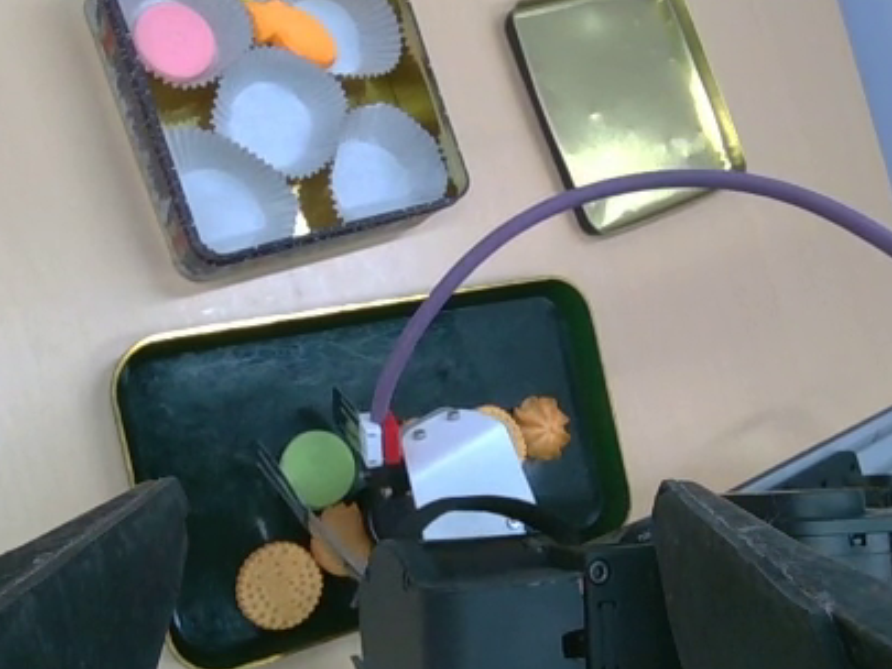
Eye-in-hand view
Operator: Is the orange cookie at 278,582 thinner than 0.092m in width?
(a) Yes
(b) No
Robot: (a) Yes
Operator: Left or right: which way does the black tray at 210,390 travel to reach the gold tin at 626,97 in this shot?
(a) left
(b) right
Robot: (b) right
Operator: is the black tray at 210,390 down or up from the orange cookie at 278,582 in the frame
(a) down
(b) up
Robot: (b) up
Operator: Select right or left: which way should the orange cookie at 278,582 move to be centred horizontally in this photo?
(a) left
(b) right
Robot: (b) right
Operator: Relative to the pink cookie at 175,42, where is the black tray at 210,390 along the camera's left/right, up/down and forward/back axes?
(a) 0.018m right / 0.191m up / 0.006m forward
(b) 0.018m right / 0.191m down / 0.006m forward
Robot: (b) 0.018m right / 0.191m down / 0.006m forward
Operator: To put the orange cookie at 278,582 at the gold tin at 626,97, which way in the frame must it move? Select up or down.
(a) up
(b) down
Robot: (a) up
